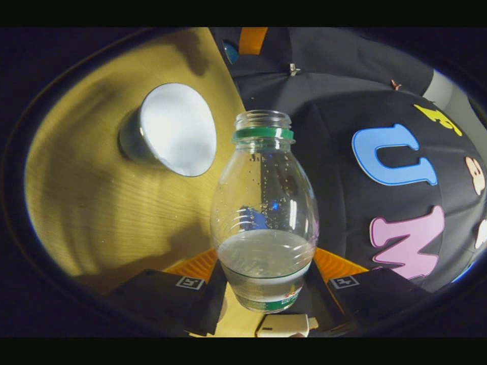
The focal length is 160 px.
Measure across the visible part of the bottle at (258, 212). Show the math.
Actual span: about 5.8 cm
Opposite edges: (211, 212), (317, 212)
Apparent span = 317 - 211 = 106 px
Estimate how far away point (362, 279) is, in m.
0.062
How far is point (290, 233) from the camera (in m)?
0.075
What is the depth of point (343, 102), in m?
0.399
